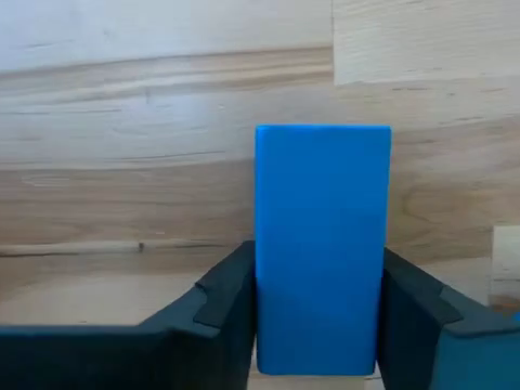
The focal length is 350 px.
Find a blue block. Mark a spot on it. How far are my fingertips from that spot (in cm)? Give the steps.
Where the fingertips would meet: at (312, 259), depth ≈ 11.0 cm
Blue block: at (322, 161), depth ≈ 7.9 cm
Ahead = object depth − fingertip depth = 7.9 − 11.0 = -3.1 cm
Right of the fingertips ≈ -0.1 cm
Down from the fingertips ≈ -2.7 cm
Straight-line distance = √(ahead² + right² + down²) = √((-3.1)² + (-0.1)² + (-2.7)²) = 4.1 cm
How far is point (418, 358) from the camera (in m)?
0.067
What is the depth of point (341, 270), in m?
0.083
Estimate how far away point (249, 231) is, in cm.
11.2
